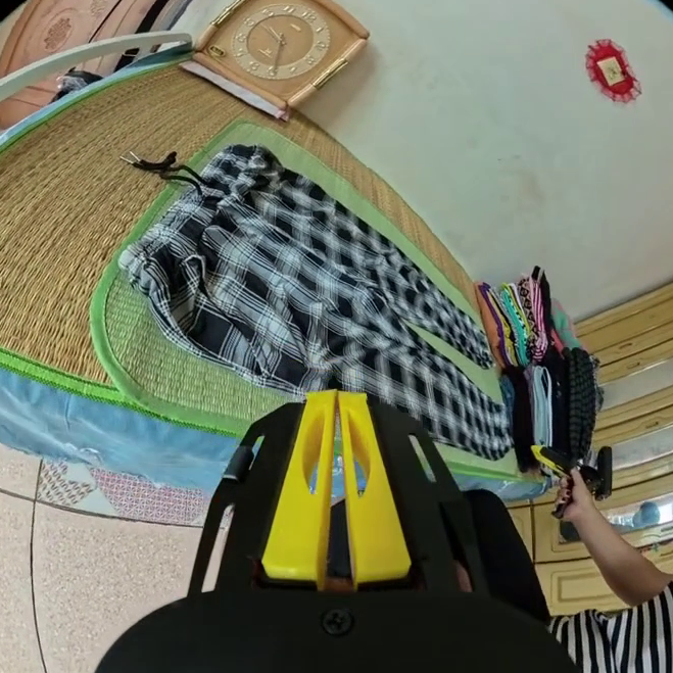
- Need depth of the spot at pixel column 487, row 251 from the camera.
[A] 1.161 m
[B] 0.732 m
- [A] 1.161 m
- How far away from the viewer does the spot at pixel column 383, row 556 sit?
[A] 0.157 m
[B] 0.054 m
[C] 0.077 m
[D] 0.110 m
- [B] 0.054 m
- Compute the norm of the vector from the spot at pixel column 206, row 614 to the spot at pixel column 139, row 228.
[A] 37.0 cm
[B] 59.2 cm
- [A] 37.0 cm
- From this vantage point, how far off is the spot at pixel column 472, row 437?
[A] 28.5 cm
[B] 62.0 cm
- [B] 62.0 cm
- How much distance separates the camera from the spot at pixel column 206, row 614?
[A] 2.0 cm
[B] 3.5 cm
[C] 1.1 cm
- [B] 3.5 cm
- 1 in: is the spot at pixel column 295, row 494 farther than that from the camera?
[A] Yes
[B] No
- [A] Yes
